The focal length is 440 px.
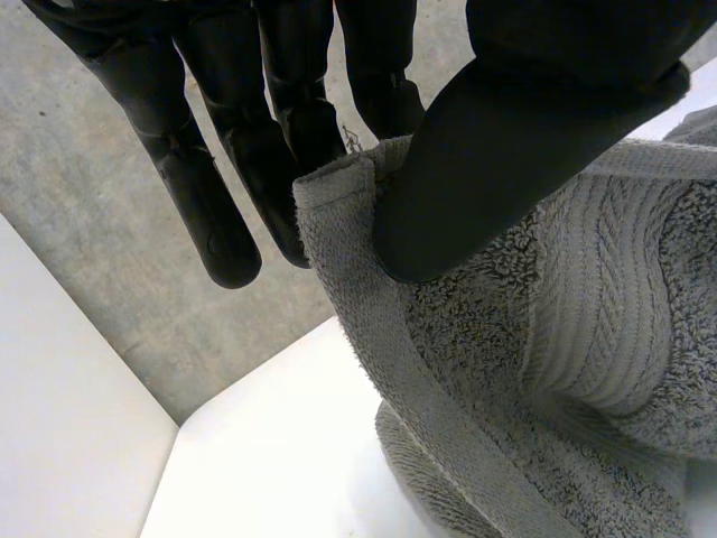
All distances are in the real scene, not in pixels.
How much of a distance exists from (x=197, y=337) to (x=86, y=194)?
0.854 feet

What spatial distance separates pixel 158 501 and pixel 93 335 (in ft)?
0.844

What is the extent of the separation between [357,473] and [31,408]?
0.338 metres

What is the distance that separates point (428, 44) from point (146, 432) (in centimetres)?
70.8

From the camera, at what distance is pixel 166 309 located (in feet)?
2.187

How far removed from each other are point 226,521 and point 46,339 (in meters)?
0.323

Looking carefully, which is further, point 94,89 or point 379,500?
point 94,89

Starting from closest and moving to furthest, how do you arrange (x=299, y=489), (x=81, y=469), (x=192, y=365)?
(x=299, y=489) < (x=81, y=469) < (x=192, y=365)

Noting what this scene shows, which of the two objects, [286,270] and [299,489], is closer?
[299,489]

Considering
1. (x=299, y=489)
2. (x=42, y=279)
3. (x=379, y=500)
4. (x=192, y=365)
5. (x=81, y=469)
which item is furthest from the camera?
(x=192, y=365)

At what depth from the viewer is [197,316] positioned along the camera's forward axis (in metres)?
0.678

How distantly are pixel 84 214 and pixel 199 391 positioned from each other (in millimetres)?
314

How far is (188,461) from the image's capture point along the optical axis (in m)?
0.545

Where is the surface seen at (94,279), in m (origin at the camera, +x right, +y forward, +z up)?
(-0.388, 0.639, -0.010)

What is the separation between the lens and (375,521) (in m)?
0.291

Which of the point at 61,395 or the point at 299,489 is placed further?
the point at 61,395

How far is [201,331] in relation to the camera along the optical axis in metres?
0.682

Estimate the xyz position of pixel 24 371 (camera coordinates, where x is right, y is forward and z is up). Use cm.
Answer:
(-35.2, 45.7, -10.4)

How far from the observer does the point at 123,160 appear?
2.050 ft

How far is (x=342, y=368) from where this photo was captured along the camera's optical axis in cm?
53.5

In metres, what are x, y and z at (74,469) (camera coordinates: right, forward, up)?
(-0.284, 0.434, -0.196)

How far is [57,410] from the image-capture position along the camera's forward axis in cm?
46.5

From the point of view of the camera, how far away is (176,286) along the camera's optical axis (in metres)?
0.665
